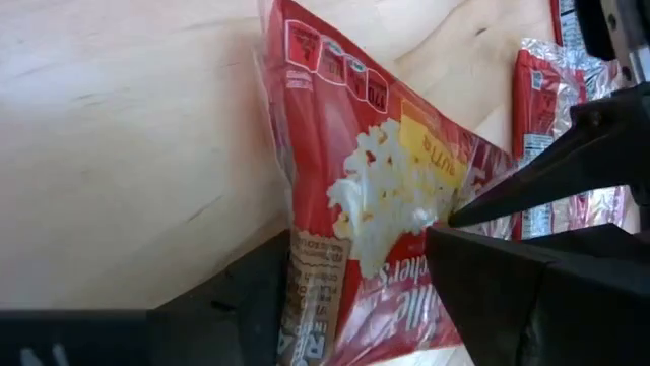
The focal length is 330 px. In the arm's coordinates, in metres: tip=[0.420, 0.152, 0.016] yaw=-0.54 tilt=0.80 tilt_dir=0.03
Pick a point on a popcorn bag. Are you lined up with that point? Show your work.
Popcorn bag: at (382, 164)
Going straight down, the gripper lands at: (358, 243)
Error right in the image ≈ 0.012 m
Error up in the image ≈ 0.027 m
Image right, in the arm's axes = (cos(yaw), sin(yaw)) = (cos(-0.54), sin(-0.54)) = (0.858, -0.514)
Image up, in the arm's axes = (-sin(yaw), cos(yaw)) = (0.514, 0.858)
Move = error right × image right + error up × image up = 0.012 × (0.858, -0.514) + 0.027 × (0.514, 0.858) = (0.024, 0.017) m
New position = tip + move = (0.420, 0.152) + (0.024, 0.017) = (0.444, 0.169) m
Distance to move = √(0.024² + 0.017²) = 0.029 m
Lined up (within 0.02 m)? 0.029 ≥ 0.02, so no
